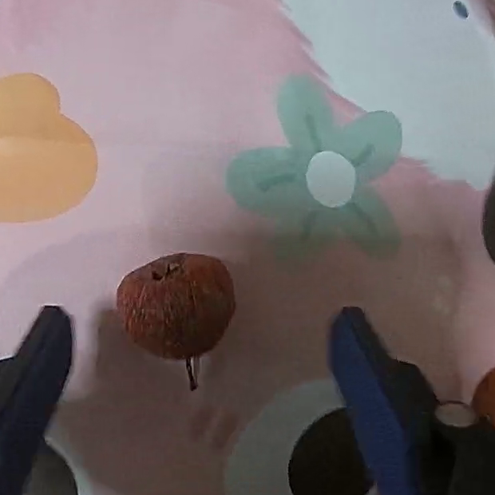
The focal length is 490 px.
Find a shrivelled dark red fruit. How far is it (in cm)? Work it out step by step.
Location: (178, 300)
Edges: (125, 330), (232, 284)
Span in the image = √((232 − 125)² + (330 − 284)²) = 116 px
Actual span ≈ 3.2 cm
Distance from the camera = focal length × actual span / span in the image = 490 × 3.2 / 116 = 13.5 cm
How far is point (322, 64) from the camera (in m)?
0.186
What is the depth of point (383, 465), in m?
0.076
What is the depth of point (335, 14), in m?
0.194
